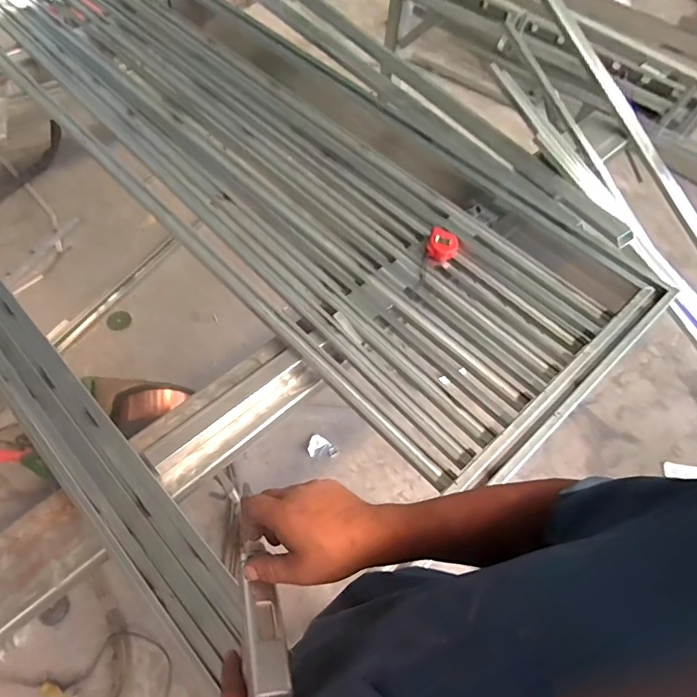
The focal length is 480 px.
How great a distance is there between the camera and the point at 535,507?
43.8 centimetres

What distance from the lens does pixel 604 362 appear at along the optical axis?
3.203 ft

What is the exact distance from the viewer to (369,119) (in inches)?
56.18

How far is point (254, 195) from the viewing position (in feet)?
3.96

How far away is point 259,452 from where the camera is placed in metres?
1.61

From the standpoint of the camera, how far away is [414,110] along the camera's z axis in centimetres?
156.1

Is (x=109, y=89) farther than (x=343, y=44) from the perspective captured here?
No

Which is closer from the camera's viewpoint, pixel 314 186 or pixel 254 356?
pixel 254 356

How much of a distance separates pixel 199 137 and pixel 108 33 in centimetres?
70.8

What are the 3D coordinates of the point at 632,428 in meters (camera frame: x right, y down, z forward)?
(1.142, 0.333, 2.006)

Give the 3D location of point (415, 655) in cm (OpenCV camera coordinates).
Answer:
(4.2, 19.4, 29.0)

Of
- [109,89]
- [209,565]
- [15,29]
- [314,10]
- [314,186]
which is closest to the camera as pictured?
[209,565]

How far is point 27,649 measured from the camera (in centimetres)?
121.9

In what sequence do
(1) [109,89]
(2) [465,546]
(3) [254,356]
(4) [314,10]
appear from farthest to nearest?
(4) [314,10] > (1) [109,89] > (3) [254,356] > (2) [465,546]

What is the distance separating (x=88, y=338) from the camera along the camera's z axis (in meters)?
1.75

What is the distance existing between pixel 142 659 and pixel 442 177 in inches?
61.49

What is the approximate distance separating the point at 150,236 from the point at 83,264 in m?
0.33

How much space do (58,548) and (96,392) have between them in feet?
2.21

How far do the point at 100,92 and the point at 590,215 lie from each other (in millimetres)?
1414

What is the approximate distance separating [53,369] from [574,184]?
1.38m

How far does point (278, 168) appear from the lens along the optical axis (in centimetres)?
128.5

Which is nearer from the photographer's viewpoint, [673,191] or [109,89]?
[109,89]

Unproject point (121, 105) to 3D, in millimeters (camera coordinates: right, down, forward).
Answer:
(-649, -688, 1367)
